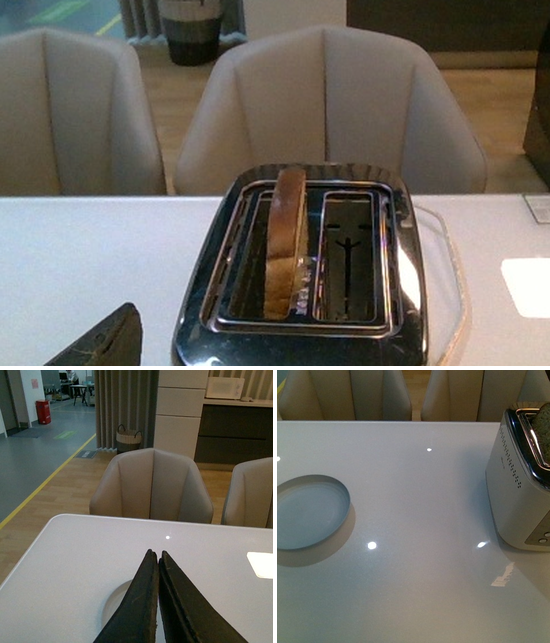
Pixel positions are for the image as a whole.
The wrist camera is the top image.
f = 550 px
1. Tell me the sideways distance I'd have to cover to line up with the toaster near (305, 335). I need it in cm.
Left: 1.7 centimetres.
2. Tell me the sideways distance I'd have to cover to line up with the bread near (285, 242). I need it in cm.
Left: 3.0 centimetres.
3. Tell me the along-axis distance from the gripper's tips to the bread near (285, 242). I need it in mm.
213 millimetres.
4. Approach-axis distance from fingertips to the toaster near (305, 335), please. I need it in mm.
155 millimetres.
